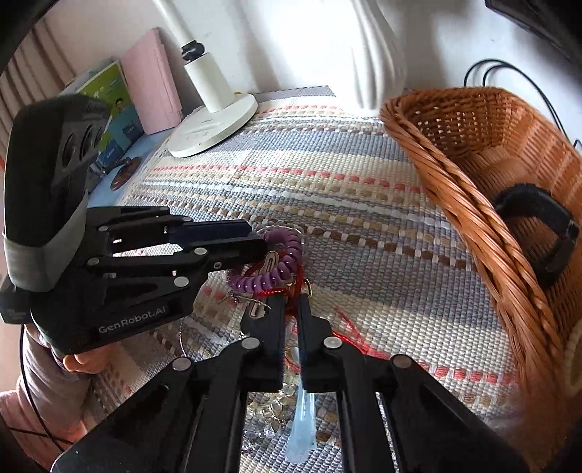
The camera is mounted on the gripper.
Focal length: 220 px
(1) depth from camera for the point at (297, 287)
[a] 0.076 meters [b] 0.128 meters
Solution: b
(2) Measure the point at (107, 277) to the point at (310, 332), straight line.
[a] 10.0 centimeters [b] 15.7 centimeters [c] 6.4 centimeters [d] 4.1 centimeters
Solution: a
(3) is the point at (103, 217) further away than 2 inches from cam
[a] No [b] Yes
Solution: b
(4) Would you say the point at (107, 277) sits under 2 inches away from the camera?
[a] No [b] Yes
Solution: a
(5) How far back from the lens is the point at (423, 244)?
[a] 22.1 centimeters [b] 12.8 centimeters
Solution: b
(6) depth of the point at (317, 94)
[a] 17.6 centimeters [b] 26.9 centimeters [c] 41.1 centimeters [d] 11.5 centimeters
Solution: b
